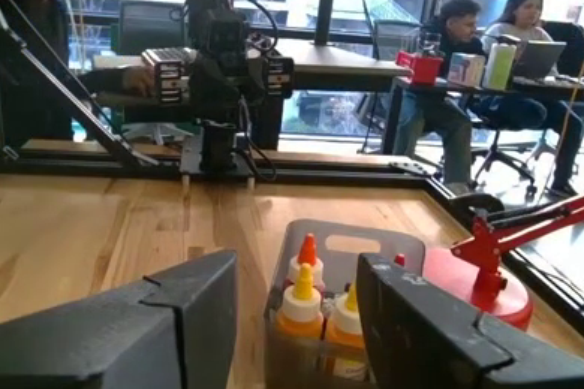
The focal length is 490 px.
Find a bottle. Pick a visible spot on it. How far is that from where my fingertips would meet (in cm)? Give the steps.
Where the fingertips would meet: pixel (303, 272), depth ~ 10.9 cm
Bottle: pixel (300, 319), depth ~ 34.4 cm
Forward = object depth - fingertip depth = 34.4 - 10.9 = 23.5 cm
Right of the fingertips ~ 2.1 cm
Down from the fingertips ~ 7.3 cm
Distance = sqrt(forward**2 + right**2 + down**2) = sqrt(23.5**2 + 2.1**2 + 7.3**2) = 24.7 cm
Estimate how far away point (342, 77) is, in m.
1.211
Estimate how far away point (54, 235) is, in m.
0.602
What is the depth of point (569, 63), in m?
2.662
